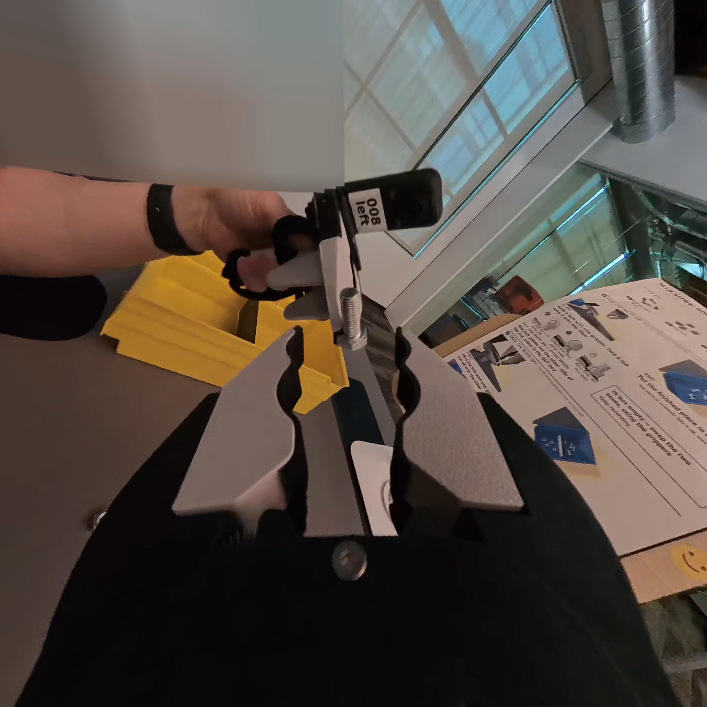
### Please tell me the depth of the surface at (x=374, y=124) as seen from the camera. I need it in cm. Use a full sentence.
From the viewpoint of this photo, the surface at (x=374, y=124) is 251 cm away.

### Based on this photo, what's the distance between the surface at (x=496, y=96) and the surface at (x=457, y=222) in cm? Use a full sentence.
Measured in 3D, the distance from the surface at (x=496, y=96) to the surface at (x=457, y=222) is 107 cm.

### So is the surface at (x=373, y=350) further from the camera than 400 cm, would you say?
No.

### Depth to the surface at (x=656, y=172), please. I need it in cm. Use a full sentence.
The range from the camera to the surface at (x=656, y=172) is 230 cm.

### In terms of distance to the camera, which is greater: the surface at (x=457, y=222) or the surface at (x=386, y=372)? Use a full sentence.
Of the surface at (x=457, y=222) and the surface at (x=386, y=372), the more distant from the viewpoint is the surface at (x=457, y=222).

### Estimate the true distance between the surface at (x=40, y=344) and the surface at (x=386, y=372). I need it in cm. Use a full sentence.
The straight-line distance between the surface at (x=40, y=344) and the surface at (x=386, y=372) is 247 cm.

